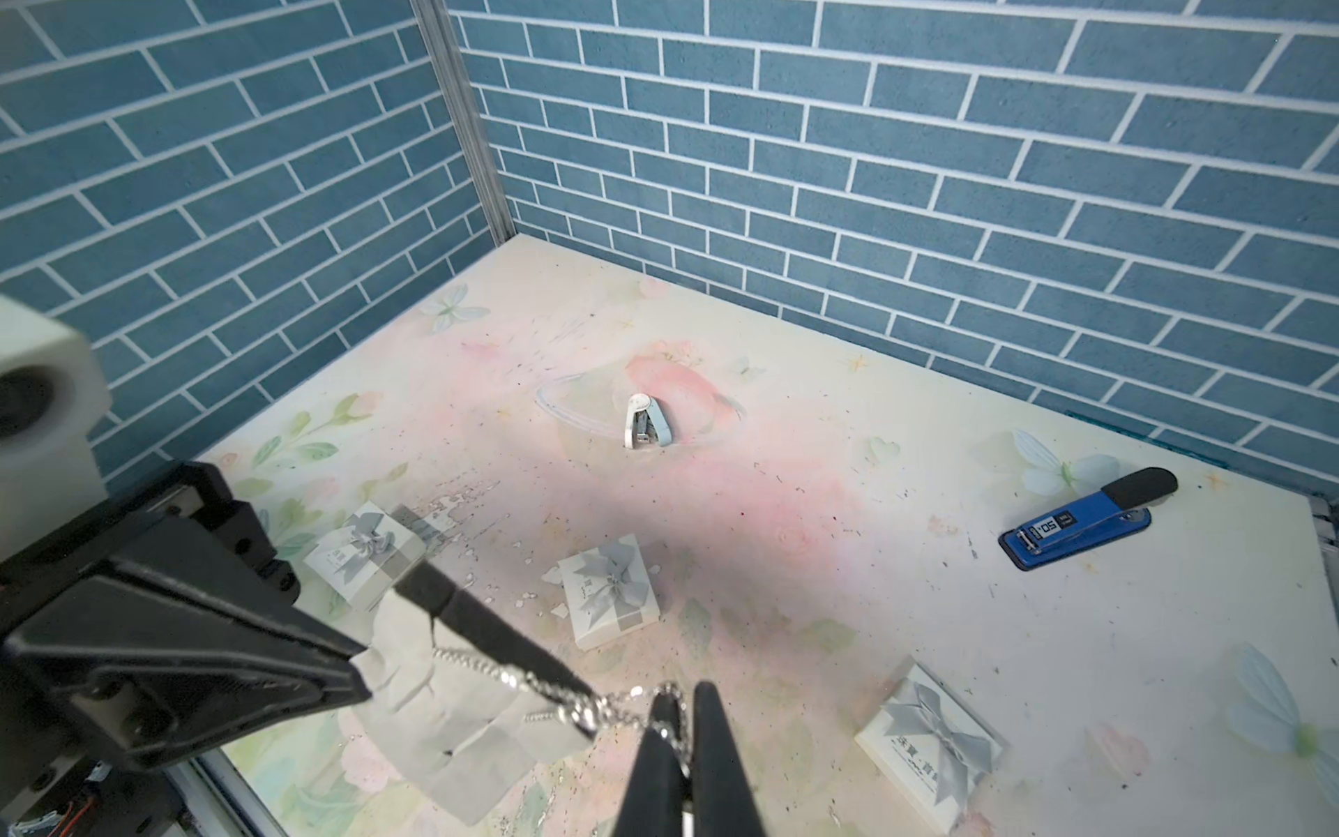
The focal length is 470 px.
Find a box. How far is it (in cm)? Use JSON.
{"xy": [607, 582], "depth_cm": 41.9}
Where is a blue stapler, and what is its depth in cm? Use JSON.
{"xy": [1104, 515], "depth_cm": 43.8}
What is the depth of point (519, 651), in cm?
14.2
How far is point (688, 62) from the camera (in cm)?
55.9
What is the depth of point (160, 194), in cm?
52.0
